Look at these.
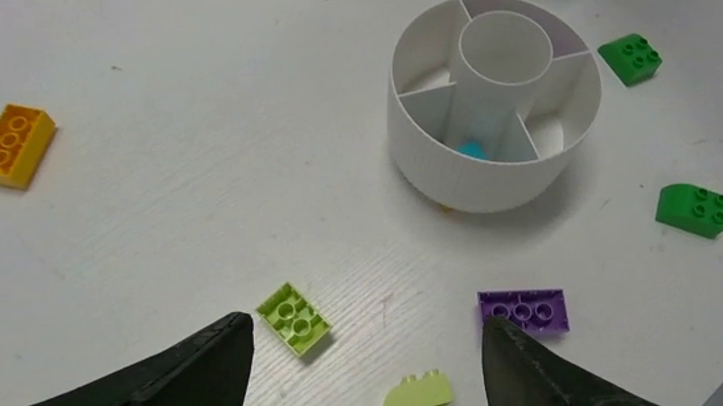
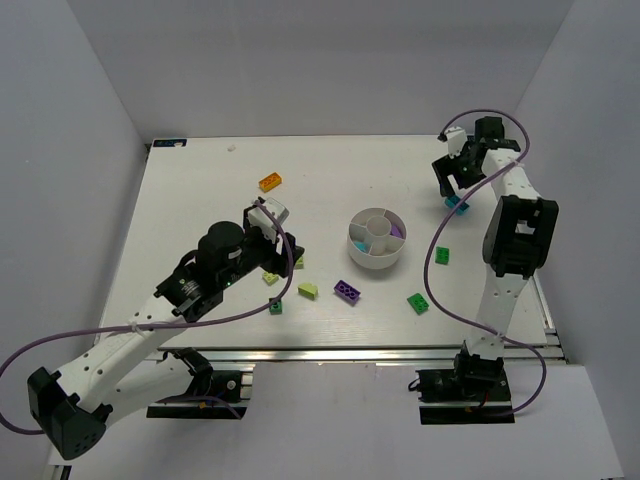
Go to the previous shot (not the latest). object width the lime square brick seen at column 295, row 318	33 millimeters.
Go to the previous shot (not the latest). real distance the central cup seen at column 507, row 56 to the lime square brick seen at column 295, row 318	242 millimeters.
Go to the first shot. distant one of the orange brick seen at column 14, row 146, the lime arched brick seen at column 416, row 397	The orange brick.
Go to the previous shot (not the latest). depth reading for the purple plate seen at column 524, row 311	378 millimeters.
